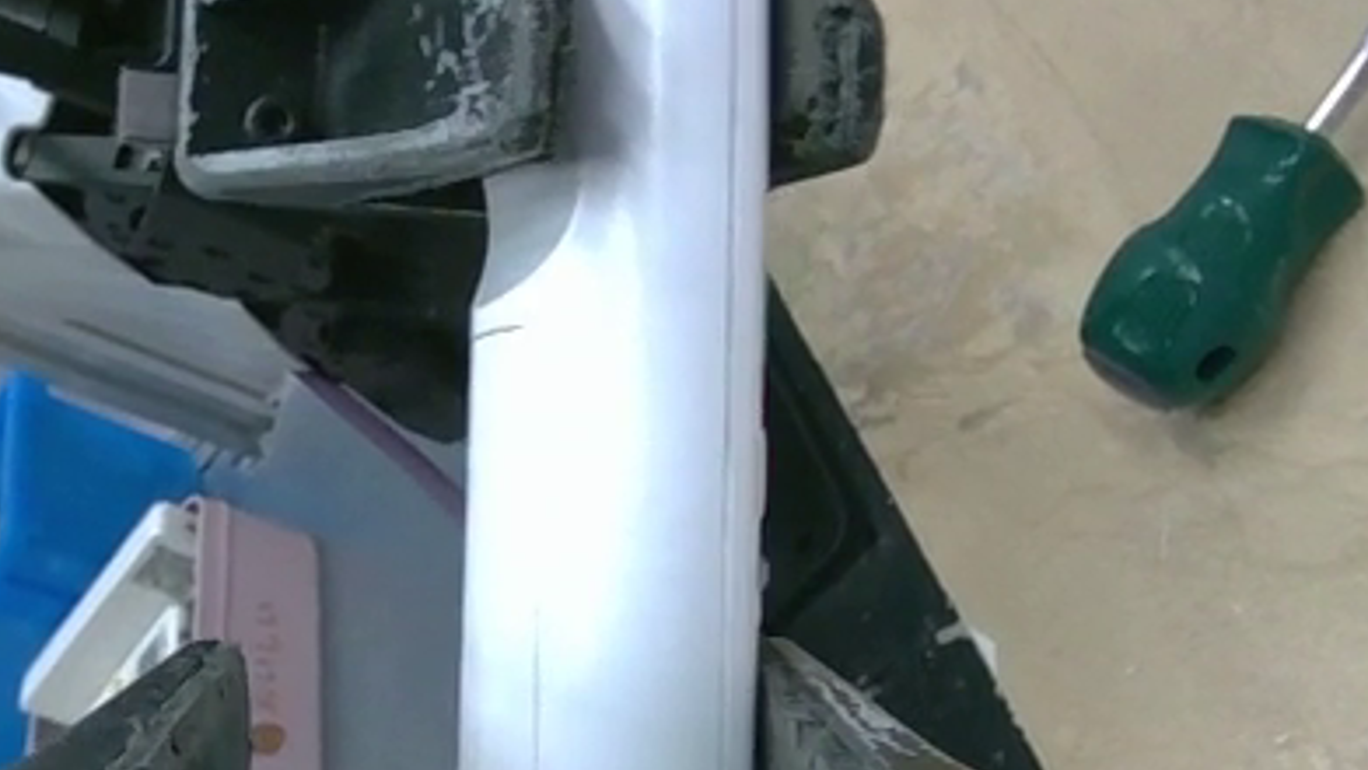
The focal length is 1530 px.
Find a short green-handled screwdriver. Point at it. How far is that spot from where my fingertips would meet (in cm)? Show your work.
Where the fingertips would meet: pixel (484, 675), depth ≈ 14.8 cm
Short green-handled screwdriver: pixel (1201, 278), depth ≈ 29.5 cm
Forward = object depth - fingertip depth = 29.5 - 14.8 = 14.7 cm
Right of the fingertips ≈ 13.8 cm
Down from the fingertips ≈ -5.1 cm
Total distance = sqrt(forward^2 + right^2 + down^2) = sqrt(14.7^2 + 13.8^2 + (-5.1)^2) = 20.8 cm
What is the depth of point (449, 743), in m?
0.525
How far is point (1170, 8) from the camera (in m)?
0.364
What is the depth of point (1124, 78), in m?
0.368
